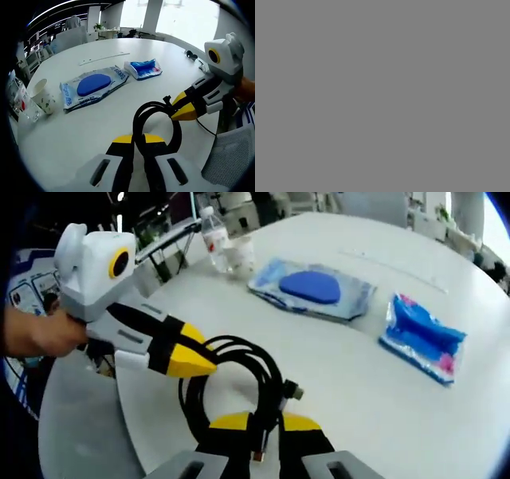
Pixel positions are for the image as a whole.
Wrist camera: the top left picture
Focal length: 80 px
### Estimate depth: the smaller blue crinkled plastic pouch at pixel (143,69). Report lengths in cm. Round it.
31 cm.

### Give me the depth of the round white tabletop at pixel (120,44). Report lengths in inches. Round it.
24 in.

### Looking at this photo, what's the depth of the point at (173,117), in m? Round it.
0.14 m.

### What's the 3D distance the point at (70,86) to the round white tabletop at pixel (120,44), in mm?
593 mm.

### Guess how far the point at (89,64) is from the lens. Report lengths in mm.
320 mm.

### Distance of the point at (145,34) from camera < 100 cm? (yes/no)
No.

